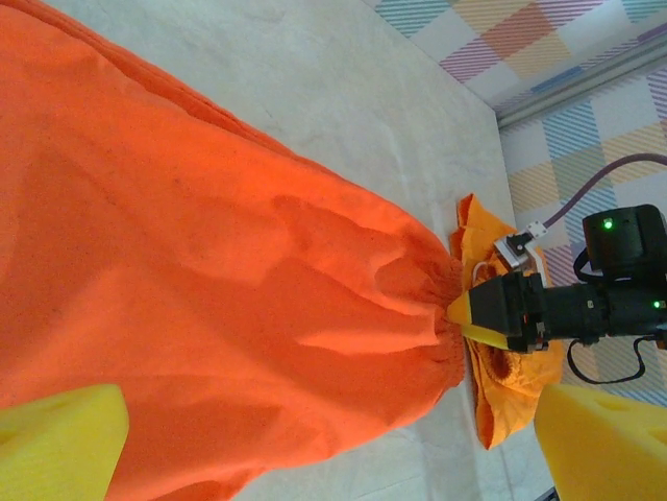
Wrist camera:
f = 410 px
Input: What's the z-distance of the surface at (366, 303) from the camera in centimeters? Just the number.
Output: 38
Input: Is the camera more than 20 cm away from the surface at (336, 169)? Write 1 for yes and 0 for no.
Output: 1
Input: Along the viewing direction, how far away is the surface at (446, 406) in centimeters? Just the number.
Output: 49
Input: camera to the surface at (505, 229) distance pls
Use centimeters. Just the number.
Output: 72
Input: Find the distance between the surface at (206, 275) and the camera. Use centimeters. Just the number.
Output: 29
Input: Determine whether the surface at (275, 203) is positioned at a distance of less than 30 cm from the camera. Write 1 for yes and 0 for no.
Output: 0
